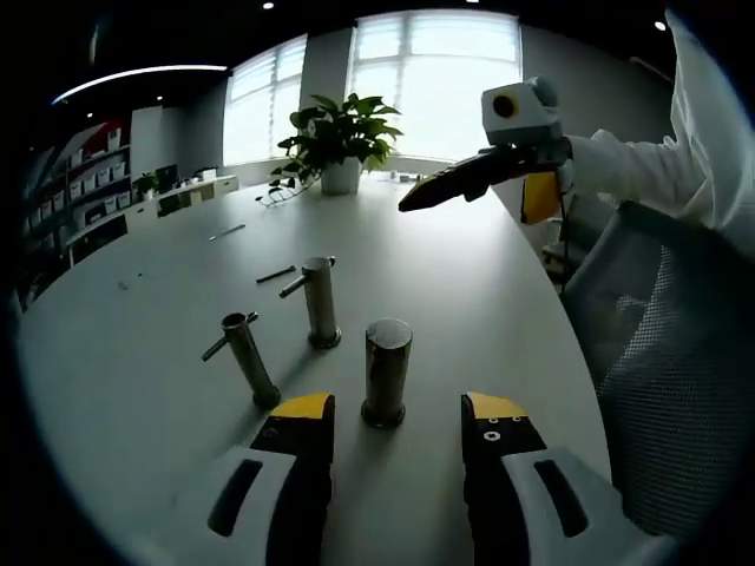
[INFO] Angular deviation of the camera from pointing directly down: 61°
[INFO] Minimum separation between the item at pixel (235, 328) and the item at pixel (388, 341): 51mm
